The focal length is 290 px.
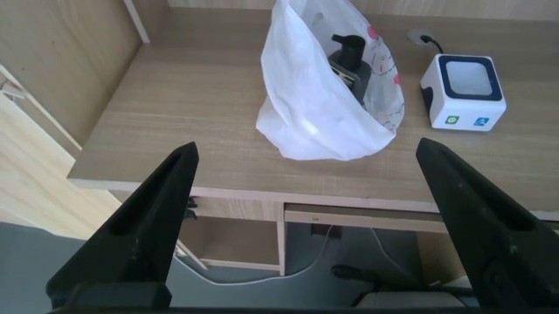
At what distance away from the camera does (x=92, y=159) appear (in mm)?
432

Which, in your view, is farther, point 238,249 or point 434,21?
point 238,249

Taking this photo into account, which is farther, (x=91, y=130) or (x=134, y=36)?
(x=134, y=36)

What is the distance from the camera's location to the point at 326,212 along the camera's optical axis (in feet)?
1.586

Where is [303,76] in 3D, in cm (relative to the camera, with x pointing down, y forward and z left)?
(-11.6, 38.0, -3.3)

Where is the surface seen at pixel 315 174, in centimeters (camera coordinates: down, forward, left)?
(1.6, 41.9, -5.4)

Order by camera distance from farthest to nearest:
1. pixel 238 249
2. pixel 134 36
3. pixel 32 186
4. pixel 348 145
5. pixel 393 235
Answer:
pixel 393 235 > pixel 238 249 > pixel 32 186 > pixel 134 36 > pixel 348 145

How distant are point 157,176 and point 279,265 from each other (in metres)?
0.888

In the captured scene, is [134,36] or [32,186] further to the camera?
[32,186]

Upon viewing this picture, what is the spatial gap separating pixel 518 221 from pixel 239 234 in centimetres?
93.8

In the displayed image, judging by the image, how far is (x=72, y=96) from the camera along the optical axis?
0.460 m

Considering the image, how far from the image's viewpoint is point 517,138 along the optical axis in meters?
0.461

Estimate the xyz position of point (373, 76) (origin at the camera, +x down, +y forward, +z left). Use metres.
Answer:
(-0.153, 0.501, -0.165)

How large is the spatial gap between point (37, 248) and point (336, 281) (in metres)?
1.157

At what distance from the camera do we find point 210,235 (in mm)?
969

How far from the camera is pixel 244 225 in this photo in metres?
0.996

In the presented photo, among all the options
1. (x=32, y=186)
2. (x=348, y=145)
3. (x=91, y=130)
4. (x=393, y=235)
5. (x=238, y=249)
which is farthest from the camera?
(x=393, y=235)

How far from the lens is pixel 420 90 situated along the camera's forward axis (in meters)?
0.512

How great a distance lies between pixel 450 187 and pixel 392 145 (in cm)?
36.8

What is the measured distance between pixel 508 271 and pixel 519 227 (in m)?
0.015

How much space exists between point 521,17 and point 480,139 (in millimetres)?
408

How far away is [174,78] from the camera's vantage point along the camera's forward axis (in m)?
0.532

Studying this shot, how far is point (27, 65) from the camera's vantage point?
38.5cm
